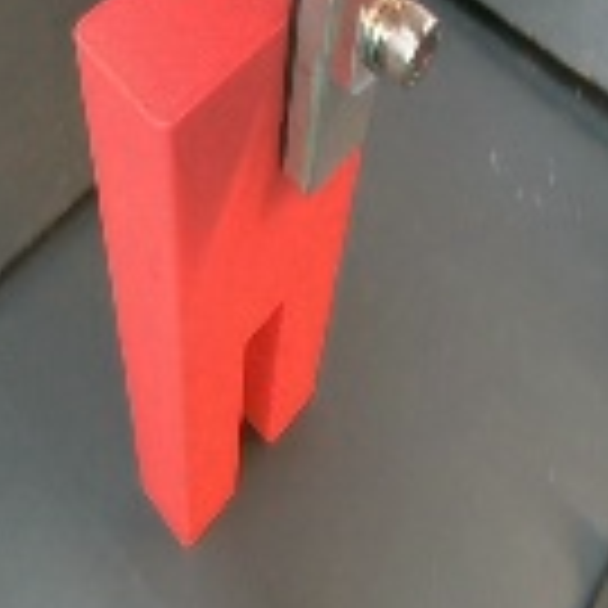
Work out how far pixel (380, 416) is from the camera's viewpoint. 25.9 centimeters.
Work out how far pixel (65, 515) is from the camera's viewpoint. 23.1 centimeters.
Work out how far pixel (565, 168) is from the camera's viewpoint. 31.8 centimeters.
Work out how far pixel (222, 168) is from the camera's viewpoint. 13.7 centimeters.
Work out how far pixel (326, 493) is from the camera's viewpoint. 24.5 centimeters.
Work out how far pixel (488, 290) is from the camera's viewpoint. 28.7 centimeters.
